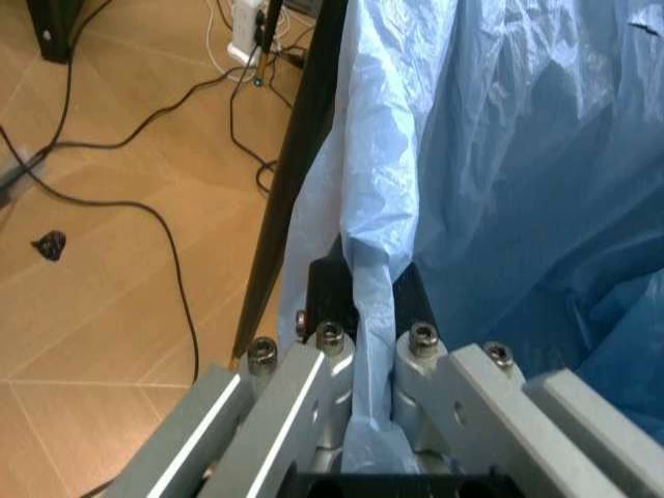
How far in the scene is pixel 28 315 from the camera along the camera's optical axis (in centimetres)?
61.3

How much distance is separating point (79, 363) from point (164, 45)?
2.609ft

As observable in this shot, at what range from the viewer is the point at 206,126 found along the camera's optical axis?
961 millimetres

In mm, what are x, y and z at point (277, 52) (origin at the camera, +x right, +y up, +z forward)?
(-199, 546, 1222)

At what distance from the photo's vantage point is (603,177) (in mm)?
186

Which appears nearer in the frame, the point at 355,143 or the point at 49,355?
the point at 355,143

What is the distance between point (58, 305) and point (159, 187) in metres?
0.287

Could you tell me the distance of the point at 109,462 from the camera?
0.555 meters

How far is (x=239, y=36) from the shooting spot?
111.0 centimetres

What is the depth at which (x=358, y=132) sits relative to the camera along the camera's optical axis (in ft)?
0.384

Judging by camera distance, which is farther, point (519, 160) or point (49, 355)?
point (49, 355)

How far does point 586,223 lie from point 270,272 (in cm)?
35.8

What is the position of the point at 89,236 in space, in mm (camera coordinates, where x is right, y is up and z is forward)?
(-521, 26, 714)

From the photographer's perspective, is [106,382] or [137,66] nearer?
[106,382]

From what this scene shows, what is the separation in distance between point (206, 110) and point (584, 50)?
3.239ft

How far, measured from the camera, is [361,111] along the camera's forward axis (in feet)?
0.388

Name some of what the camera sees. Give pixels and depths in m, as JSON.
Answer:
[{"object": "puffy light-blue bag", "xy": [519, 156], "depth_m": 0.189}]

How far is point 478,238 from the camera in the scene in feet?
0.685
